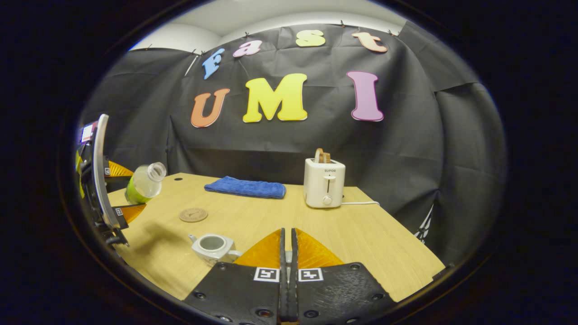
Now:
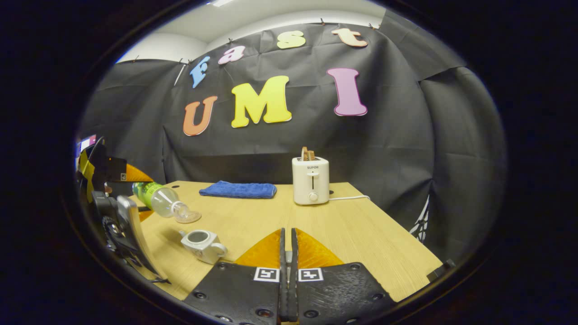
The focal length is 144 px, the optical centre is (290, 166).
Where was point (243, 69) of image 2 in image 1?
[259, 63]
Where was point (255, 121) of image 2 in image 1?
[269, 117]
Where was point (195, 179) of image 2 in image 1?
[199, 172]
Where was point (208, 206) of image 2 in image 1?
[214, 204]
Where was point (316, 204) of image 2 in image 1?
[328, 207]
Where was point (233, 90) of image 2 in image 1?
[247, 84]
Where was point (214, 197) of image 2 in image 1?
[220, 193]
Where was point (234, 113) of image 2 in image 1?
[246, 107]
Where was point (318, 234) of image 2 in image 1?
[333, 239]
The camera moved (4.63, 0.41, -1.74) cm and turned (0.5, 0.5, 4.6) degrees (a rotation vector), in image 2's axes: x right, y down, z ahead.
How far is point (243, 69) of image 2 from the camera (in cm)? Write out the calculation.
In image 1: (259, 63)
Lens distortion: too large to triangulate
Estimated depth ~ 68.3 cm
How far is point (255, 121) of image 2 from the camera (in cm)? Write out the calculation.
In image 1: (269, 117)
Lens distortion: too large to triangulate
Estimated depth ~ 70.6 cm
